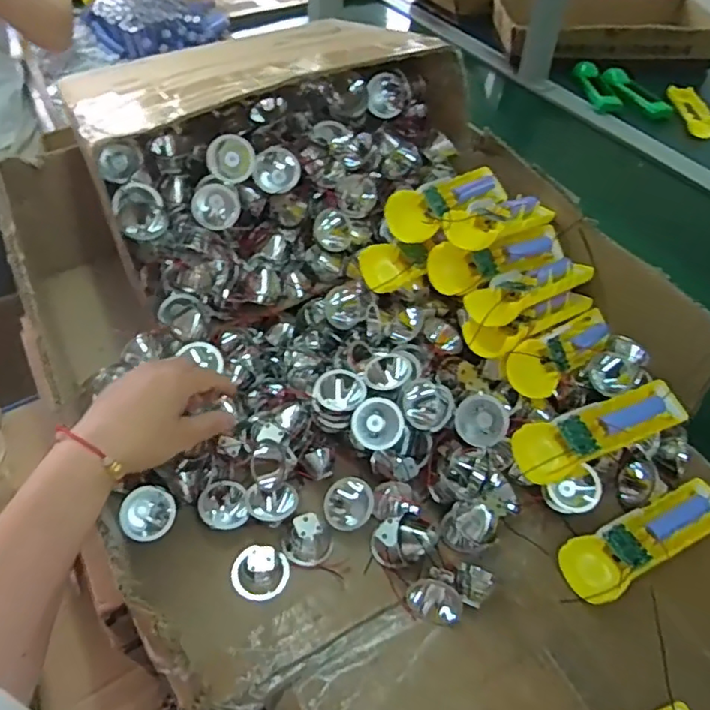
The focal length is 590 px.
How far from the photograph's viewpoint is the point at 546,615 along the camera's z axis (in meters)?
0.464

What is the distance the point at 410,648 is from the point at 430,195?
38.9 cm

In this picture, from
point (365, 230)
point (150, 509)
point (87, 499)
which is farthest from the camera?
point (365, 230)

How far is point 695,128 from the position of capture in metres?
0.882

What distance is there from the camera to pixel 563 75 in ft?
3.303

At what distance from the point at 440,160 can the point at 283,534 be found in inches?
15.40

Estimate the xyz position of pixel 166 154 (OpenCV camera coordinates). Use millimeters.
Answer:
(-176, -187, 552)

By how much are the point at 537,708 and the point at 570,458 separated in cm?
18.8

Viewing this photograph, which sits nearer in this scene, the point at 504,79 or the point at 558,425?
the point at 558,425

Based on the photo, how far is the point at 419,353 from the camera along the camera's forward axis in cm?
57.7

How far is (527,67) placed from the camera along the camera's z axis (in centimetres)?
100.4

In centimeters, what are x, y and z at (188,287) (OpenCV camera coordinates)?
(-15.9, -6.5, 56.5)

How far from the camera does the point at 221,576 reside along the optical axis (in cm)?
48.6

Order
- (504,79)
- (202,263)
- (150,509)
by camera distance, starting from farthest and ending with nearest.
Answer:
1. (504,79)
2. (202,263)
3. (150,509)

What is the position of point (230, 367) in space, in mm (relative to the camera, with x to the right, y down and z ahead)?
(-117, 12, 558)

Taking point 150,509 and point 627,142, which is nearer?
point 150,509

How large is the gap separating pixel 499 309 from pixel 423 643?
282 mm

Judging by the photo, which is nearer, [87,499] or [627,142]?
[87,499]

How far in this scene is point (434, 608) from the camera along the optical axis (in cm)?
45.7

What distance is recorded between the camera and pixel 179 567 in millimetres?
484

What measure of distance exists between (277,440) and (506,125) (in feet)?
2.683

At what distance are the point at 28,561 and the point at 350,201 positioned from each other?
43.9cm

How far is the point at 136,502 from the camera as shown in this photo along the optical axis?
1.598 feet
